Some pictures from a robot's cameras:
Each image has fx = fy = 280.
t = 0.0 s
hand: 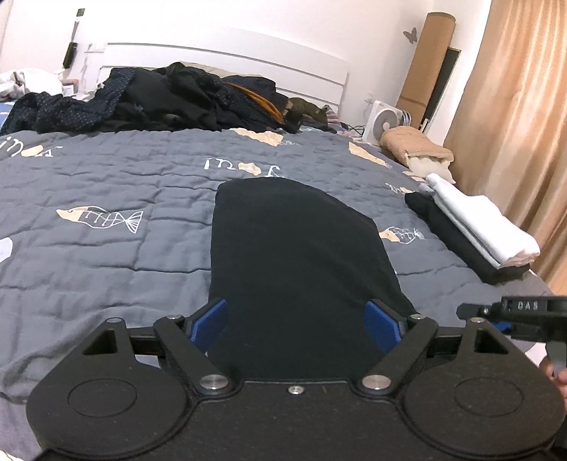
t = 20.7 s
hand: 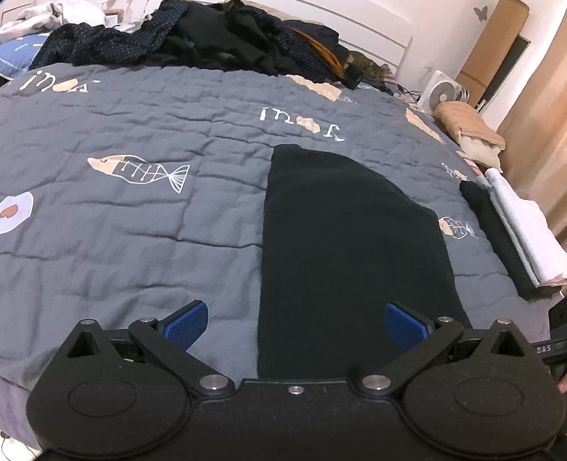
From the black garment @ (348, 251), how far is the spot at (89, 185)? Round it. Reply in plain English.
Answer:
Measured point to point, the black garment @ (348, 251) and the spot at (89, 185) are 30 cm apart.
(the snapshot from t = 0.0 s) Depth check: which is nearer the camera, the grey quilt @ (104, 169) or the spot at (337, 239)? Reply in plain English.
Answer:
Out of the grey quilt @ (104, 169) and the spot at (337, 239), closest to the camera is the spot at (337, 239).
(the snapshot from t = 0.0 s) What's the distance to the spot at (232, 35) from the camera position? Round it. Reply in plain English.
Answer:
Relative to the camera, the spot at (232, 35) sits at a depth of 143 cm.
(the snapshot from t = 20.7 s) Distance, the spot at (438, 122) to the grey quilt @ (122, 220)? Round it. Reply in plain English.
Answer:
distance from the spot at (438, 122) to the grey quilt @ (122, 220) is roughly 190 cm
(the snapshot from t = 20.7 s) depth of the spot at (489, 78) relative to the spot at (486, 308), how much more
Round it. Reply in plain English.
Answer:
Relative to the spot at (486, 308), the spot at (489, 78) is further back by 99 cm.
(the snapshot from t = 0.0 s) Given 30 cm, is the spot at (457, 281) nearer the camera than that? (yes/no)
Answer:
No
